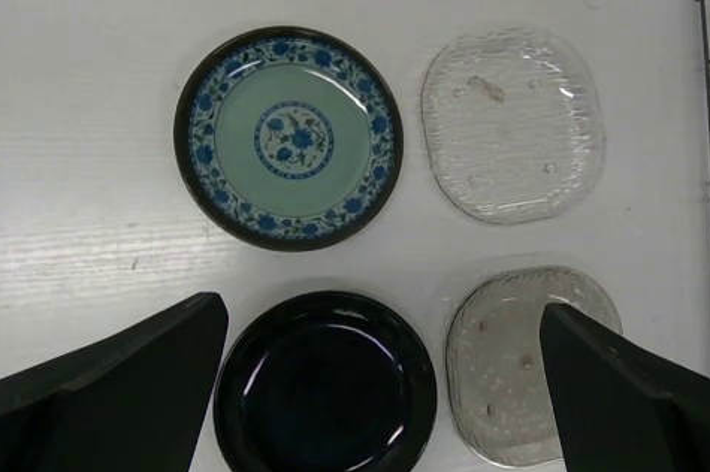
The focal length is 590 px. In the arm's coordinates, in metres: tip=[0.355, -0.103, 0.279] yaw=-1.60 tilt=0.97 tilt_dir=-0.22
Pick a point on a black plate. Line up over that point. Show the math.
Black plate: pixel (325, 404)
Going straight down, the gripper lands at: (297, 290)
Offset right in the image: about 0.019 m
Offset up in the image: about -0.077 m
Image right, in the arm's axes = (cos(yaw), sin(yaw)) = (cos(-1.60), sin(-1.60)) = (-0.029, -1.000)
Image up, in the arm's axes = (-sin(yaw), cos(yaw)) = (1.000, -0.029)
Move = offset right * image right + offset up * image up = 0.019 * (-0.029, -1.000) + (-0.077) * (1.000, -0.029) = (-0.078, -0.017) m
New position = tip + move = (0.355, -0.103) + (-0.078, -0.017) = (0.277, -0.120) m
Length of the move = sqrt((-0.078)^2 + (-0.017)^2) = 0.080 m
Already lined up (within 0.02 m)? 0.080 >= 0.02, so no
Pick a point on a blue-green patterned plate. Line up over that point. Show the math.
Blue-green patterned plate: pixel (289, 138)
Going straight down, the gripper lands at: (297, 290)
Offset right in the image: about -0.008 m
Offset up in the image: about 0.104 m
Image right, in the arm's axes = (cos(yaw), sin(yaw)) = (cos(-1.60), sin(-1.60)) = (-0.029, -1.000)
Image up, in the arm's axes = (-sin(yaw), cos(yaw)) = (1.000, -0.029)
Move = offset right * image right + offset up * image up = -0.008 * (-0.029, -1.000) + 0.104 * (1.000, -0.029) = (0.104, 0.005) m
New position = tip + move = (0.355, -0.103) + (0.104, 0.005) = (0.459, -0.098) m
Length of the move = sqrt(0.104^2 + 0.005^2) = 0.104 m
Already lined up (within 0.02 m)? 0.104 >= 0.02, so no
